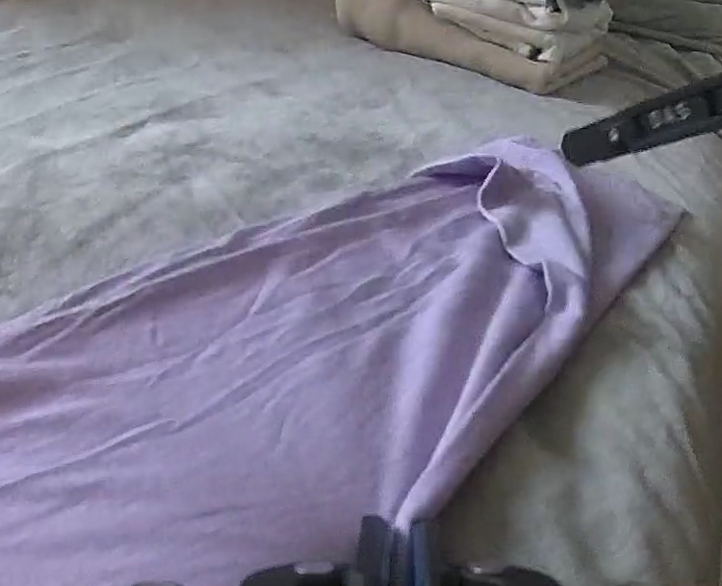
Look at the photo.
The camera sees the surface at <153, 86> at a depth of 0.425 metres.
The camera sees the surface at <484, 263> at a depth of 0.261 metres.
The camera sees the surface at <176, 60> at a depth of 0.480 metres.
